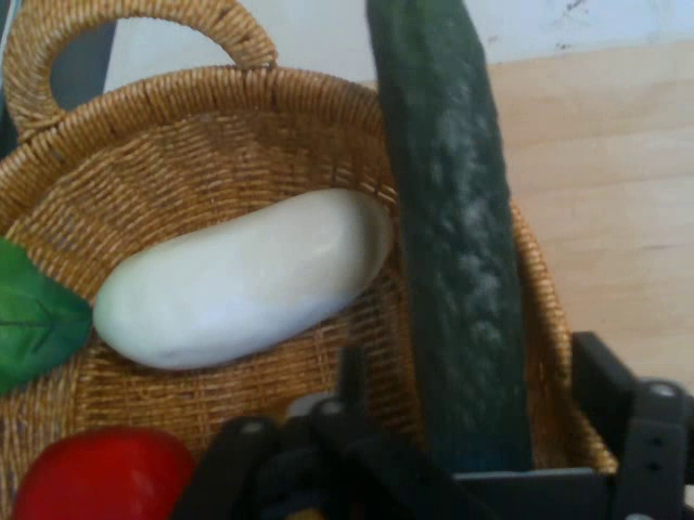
The distance of the surface at x=48, y=133 from the surface at x=333, y=359 is about 15.3 cm.
The surface at x=38, y=492 has a depth from the camera of 24.1 cm.
The camera's distance to the surface at x=252, y=350 comes out to 27.3 cm.
